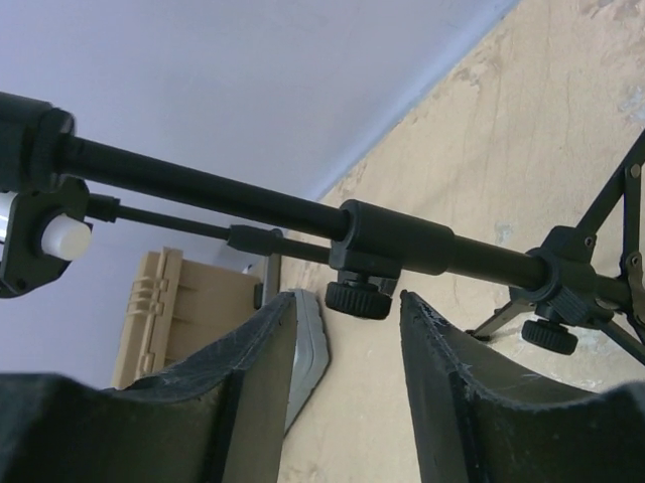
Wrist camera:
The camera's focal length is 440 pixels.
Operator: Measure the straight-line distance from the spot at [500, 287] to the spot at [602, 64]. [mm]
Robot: About 146mm apart.
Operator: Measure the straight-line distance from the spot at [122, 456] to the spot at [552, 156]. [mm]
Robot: About 287mm apart.
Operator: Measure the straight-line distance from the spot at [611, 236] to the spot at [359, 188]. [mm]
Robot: About 333mm apart.
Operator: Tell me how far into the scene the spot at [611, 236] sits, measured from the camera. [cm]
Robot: Somewhere near 21.7cm.
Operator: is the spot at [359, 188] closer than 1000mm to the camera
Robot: yes
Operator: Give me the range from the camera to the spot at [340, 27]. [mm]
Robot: The spot at [340, 27] sits about 405mm away.
